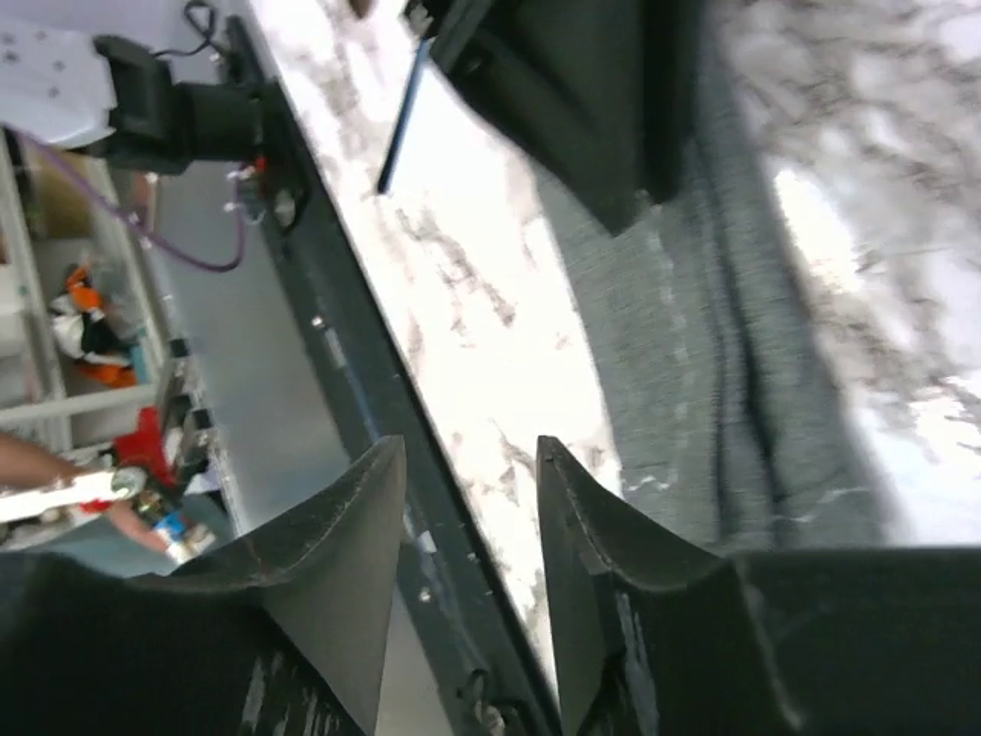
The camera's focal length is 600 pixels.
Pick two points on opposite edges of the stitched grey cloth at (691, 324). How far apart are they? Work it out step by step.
Real size: about 8.5 cm
Endpoints: (595, 359), (796, 288)
Size in pixels = sqrt((796 - 595)^2 + (359 - 288)^2) = 213 px
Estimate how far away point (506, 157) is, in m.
0.31
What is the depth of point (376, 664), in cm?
10.8
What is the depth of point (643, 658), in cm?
5.3
